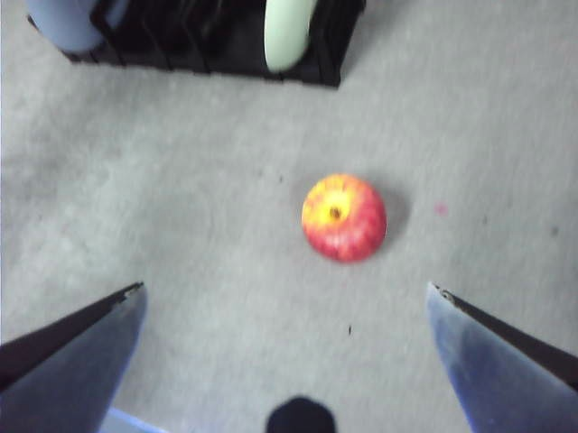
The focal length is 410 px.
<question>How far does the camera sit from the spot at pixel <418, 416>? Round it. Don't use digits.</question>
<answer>Thirty-one centimetres</answer>
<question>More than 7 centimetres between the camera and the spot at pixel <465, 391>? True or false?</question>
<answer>True</answer>
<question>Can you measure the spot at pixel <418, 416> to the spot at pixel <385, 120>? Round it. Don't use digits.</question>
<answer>Twenty-seven centimetres</answer>
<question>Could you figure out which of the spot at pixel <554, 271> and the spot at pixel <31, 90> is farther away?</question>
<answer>The spot at pixel <31, 90></answer>
